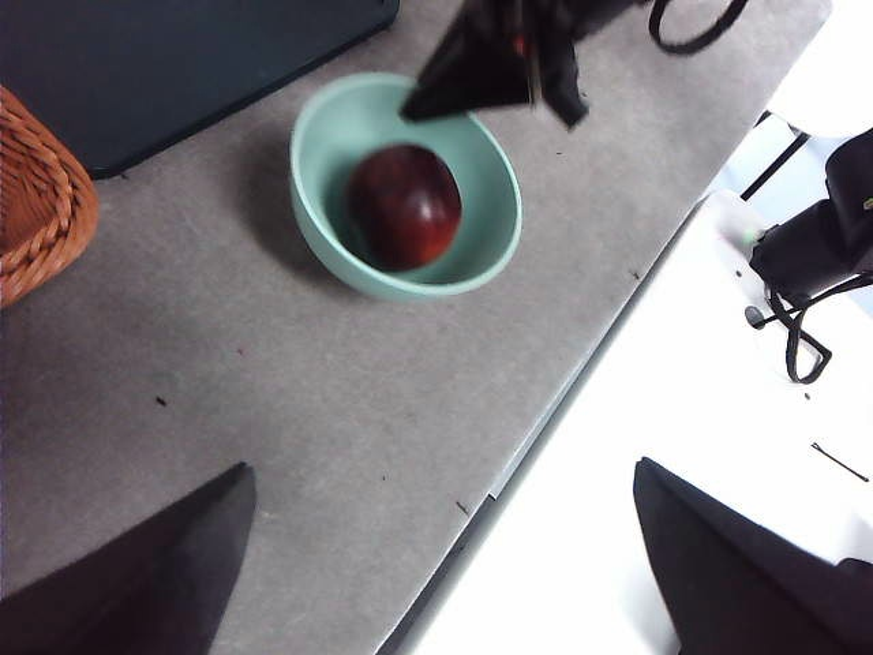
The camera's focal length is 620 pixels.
Which side of the fingers is the bowl located at (405, 184) on, and how far over? Use centimeters. A rough figure will do. Just the number. Use signs: + is right. Answer: -2
What's the approach-axis offset to the bowl located at (405, 184) from the fingertips? Use centimeters. A rough figure will do. Just the number. Answer: 22
How much do I need to move up or down, in my own frame, to center the gripper on the bowl located at (405, 184)? Use centimeters. A rough figure will do. Just the number. Positive means up. Answer: 3
